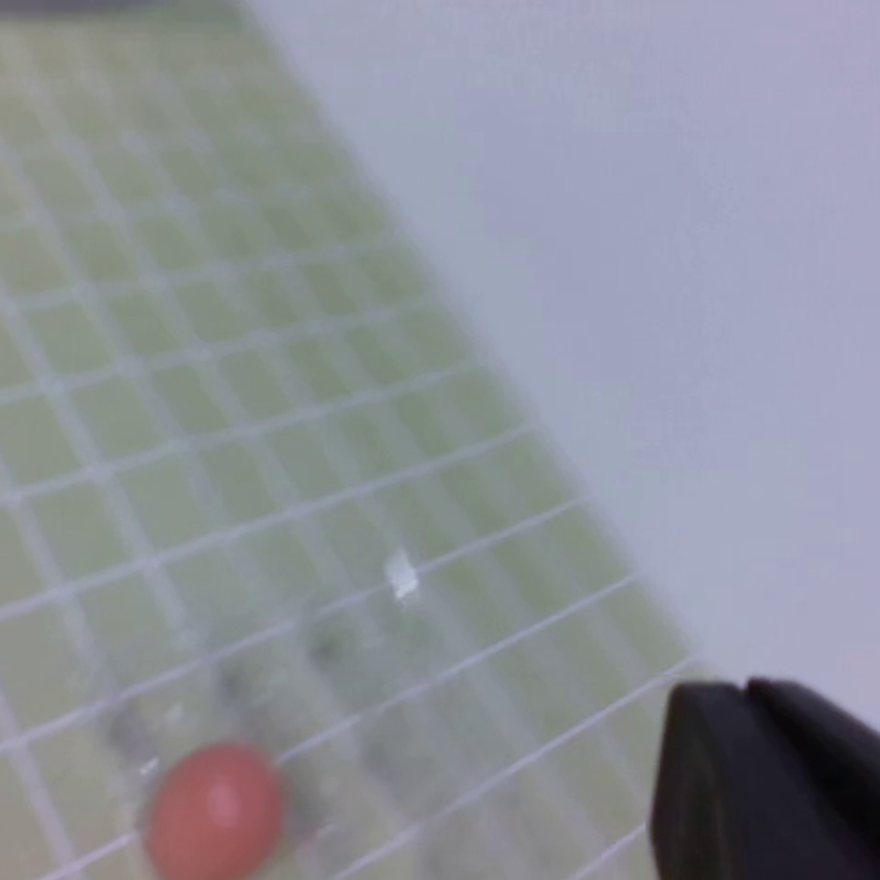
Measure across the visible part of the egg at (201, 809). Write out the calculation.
Actual size ≈ 5.7 cm
Opposite edges: (142, 809), (285, 809)
Apparent size = 285 - 142 = 143 px
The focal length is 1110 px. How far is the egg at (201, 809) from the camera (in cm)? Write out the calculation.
Distance from the camera = focal length · actual size / apparent size = 1110 · 5.7 / 143 = 44.2 cm
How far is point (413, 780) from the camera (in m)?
0.47
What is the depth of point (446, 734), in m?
0.49
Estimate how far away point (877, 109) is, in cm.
41.5
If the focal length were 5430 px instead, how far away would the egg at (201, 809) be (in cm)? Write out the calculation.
Distance from the camera = focal length · actual size / apparent size = 5430 · 5.7 / 143 = 216.4 cm
